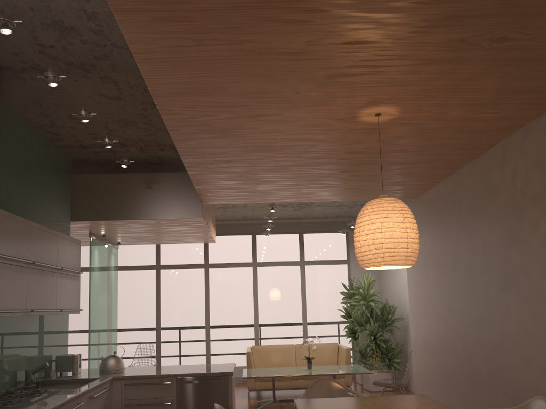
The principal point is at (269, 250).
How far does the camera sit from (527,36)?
89.4 inches

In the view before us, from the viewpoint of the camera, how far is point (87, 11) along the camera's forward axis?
293 centimetres

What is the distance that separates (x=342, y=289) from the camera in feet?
32.9

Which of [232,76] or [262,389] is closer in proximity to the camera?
[232,76]

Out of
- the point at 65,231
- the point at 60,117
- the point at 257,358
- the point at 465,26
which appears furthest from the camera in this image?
the point at 257,358

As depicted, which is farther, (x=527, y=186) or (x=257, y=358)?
(x=257, y=358)

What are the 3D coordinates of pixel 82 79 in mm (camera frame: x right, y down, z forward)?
(-1496, -1369, 3775)

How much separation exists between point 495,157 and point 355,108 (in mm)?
1545

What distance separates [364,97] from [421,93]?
342mm

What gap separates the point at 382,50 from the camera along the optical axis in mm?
2357

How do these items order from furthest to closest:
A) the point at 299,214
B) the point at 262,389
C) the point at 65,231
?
the point at 299,214
the point at 262,389
the point at 65,231

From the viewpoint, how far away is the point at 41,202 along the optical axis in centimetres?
482

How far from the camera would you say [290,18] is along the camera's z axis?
2070 mm

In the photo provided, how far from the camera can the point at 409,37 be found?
2246mm

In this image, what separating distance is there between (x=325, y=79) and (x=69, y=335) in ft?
28.8

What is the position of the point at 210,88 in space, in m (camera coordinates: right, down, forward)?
(-0.34, -0.93, 2.70)

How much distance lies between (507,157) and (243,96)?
2208 millimetres

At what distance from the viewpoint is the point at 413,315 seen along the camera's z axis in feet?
19.4

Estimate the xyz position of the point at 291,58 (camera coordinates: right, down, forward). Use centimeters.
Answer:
(11, -98, 240)

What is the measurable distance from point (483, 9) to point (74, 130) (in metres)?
4.03

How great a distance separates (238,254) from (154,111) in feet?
19.0

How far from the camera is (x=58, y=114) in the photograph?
443 cm

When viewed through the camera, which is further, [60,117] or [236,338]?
[236,338]
